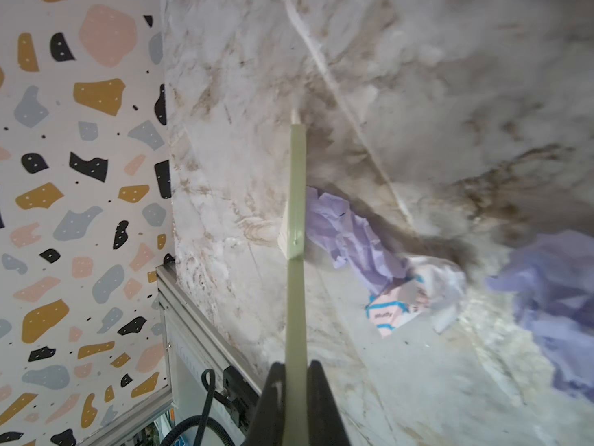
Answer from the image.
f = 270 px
Q: What distance separates pixel (544,179) from the camera?
[A] 0.110 metres [B] 0.185 metres [C] 0.066 metres
A: A
Q: Quick one: depth of pixel (448,154)?
[A] 0.260 metres [B] 0.131 metres [C] 0.515 metres
A: B
Q: does pixel (496,95) exceed 0.2 metres in distance from the camera
[A] Yes [B] No
A: B
